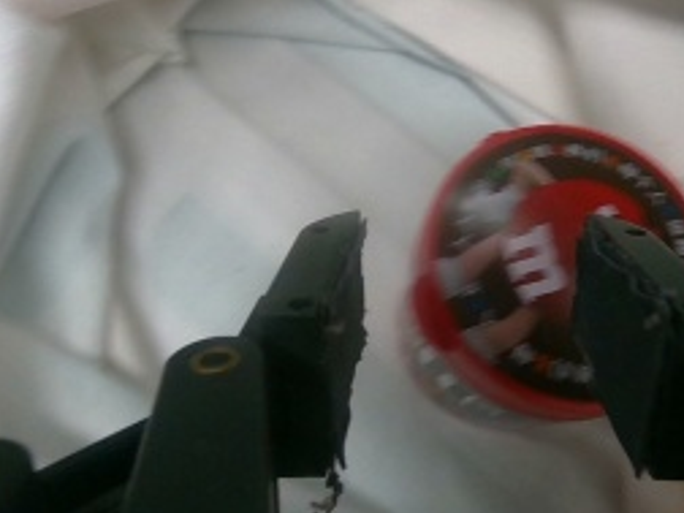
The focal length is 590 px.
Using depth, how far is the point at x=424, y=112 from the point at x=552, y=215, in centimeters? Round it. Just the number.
11
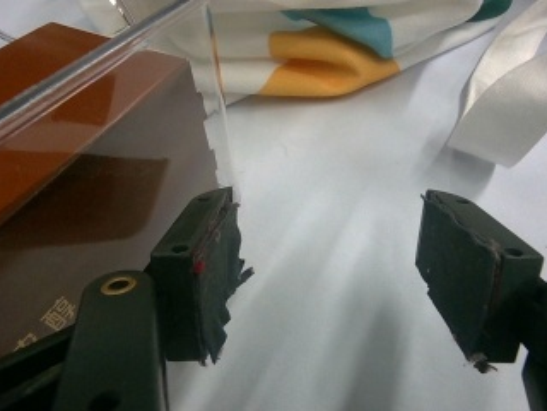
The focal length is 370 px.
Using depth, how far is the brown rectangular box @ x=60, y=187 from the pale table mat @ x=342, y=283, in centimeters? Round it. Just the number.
9
